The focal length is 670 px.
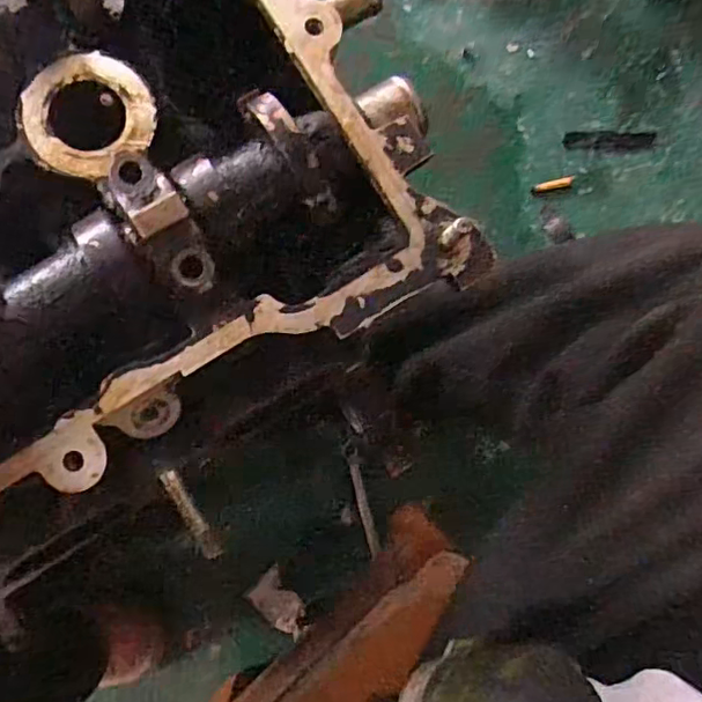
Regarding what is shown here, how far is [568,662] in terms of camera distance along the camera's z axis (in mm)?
293

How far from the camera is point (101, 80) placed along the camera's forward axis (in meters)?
0.22

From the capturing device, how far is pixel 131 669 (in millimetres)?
704

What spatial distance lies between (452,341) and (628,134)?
403 millimetres

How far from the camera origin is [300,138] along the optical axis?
195 millimetres

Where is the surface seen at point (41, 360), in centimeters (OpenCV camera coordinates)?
(-9.4, 0.3, 20.3)

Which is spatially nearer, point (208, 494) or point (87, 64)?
point (87, 64)

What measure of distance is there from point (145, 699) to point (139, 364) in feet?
2.18

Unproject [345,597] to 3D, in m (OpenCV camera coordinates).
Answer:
(-0.006, 0.270, 0.732)

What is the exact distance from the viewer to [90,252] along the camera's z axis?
0.20 m

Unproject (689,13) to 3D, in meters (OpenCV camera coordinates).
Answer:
(0.371, -0.370, 0.735)

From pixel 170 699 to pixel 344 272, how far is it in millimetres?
684

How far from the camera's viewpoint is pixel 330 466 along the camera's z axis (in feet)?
2.45

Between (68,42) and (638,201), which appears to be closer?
(68,42)

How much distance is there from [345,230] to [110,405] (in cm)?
9.4

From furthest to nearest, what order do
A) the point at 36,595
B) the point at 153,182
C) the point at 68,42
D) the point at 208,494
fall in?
1. the point at 208,494
2. the point at 36,595
3. the point at 68,42
4. the point at 153,182

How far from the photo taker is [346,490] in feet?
2.44

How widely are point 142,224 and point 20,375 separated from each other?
6.0 centimetres

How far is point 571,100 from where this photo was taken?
757 mm

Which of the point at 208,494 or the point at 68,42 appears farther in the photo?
the point at 208,494

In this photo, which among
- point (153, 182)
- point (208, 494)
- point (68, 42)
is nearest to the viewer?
point (153, 182)

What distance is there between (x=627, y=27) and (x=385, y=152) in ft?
2.18

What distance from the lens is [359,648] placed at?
500mm
